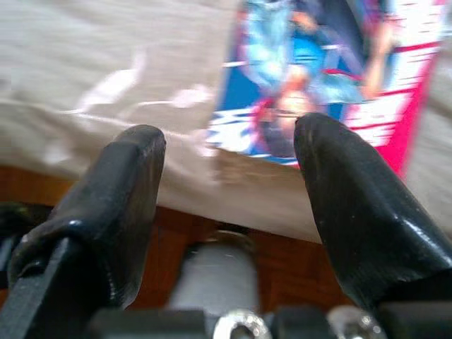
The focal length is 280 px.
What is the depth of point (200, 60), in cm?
22.2
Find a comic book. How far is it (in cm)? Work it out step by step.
Pixel: (349, 60)
Endpoints: (224, 71), (426, 87)
Apparent size = sqrt((426 - 224)**2 + (87 - 71)**2) = 203 px
True size ~ 15.0 cm
Distance = focal length * true size / apparent size = 280 * 15.0 / 203 = 20.7 cm
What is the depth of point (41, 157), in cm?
26.2
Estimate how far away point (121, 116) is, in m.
0.23
